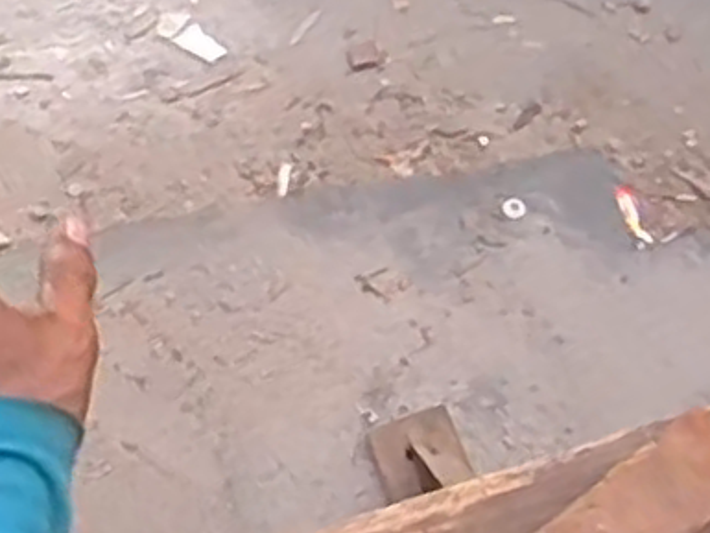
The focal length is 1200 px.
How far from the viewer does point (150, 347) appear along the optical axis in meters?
1.587

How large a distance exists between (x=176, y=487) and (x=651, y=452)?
863 millimetres

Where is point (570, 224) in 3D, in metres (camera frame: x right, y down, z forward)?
(0.307, -0.060, 1.712)

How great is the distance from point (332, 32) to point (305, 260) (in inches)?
17.30

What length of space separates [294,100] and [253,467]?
0.584m

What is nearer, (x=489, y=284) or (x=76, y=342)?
(x=76, y=342)

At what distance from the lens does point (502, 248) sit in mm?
1686

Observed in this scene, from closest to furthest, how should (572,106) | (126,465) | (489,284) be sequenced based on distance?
(126,465)
(489,284)
(572,106)

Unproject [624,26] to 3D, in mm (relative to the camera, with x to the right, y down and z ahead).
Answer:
(421, -373, 1903)

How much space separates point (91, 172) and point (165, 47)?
0.246 metres

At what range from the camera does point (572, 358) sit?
5.300 feet

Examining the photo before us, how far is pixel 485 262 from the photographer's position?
5.503 ft

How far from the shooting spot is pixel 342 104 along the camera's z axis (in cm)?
180.7

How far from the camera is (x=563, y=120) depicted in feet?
5.986

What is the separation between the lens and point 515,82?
1.852 meters

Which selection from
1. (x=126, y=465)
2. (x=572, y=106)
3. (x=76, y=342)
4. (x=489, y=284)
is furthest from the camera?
(x=572, y=106)

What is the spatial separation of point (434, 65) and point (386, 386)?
55.7 cm

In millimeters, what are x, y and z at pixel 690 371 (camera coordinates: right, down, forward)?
(457, 143, 1626)

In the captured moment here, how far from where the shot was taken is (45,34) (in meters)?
1.848

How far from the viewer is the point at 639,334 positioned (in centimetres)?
164.4

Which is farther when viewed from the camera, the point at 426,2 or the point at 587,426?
the point at 426,2

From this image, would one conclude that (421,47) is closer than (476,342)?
No

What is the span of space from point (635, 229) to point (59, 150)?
0.830 m
